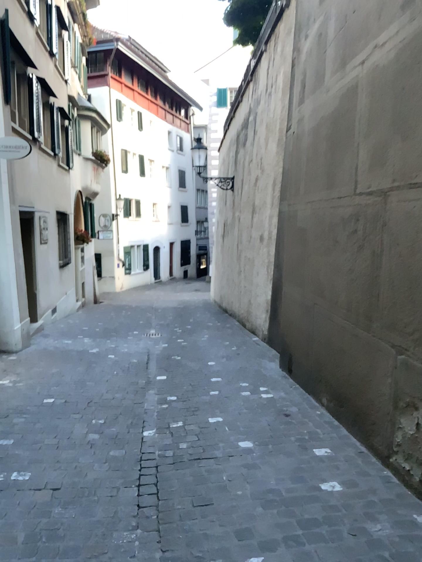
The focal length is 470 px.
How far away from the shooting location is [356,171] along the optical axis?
128 inches

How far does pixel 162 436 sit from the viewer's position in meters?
3.31

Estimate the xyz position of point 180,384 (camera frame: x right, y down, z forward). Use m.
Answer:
(-0.30, 1.09, 4.66)

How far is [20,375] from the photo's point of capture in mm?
4680

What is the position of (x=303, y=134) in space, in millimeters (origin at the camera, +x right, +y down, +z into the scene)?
(894, -1353, 4496)

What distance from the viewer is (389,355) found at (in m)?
2.73

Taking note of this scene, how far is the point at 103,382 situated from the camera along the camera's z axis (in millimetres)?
4676

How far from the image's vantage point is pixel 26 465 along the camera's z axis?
9.20 ft

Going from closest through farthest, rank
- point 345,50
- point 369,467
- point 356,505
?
1. point 356,505
2. point 369,467
3. point 345,50

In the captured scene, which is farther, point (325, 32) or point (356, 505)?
point (325, 32)

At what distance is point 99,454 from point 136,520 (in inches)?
32.4

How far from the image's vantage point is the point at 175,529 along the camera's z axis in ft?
7.14

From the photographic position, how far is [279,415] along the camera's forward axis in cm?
369

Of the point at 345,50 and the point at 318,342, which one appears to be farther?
the point at 318,342

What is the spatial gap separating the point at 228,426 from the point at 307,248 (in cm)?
178

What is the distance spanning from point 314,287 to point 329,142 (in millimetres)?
1232

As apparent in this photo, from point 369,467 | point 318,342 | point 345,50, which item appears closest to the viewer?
point 369,467

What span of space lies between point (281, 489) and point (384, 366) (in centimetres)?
93

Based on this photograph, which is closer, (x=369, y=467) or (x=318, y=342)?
(x=369, y=467)

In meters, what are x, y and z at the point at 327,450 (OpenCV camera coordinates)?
(0.75, 1.12, 2.98)

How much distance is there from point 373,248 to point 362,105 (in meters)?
0.98

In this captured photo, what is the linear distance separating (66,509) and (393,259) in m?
2.22

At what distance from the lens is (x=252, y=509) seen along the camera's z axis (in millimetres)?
2320
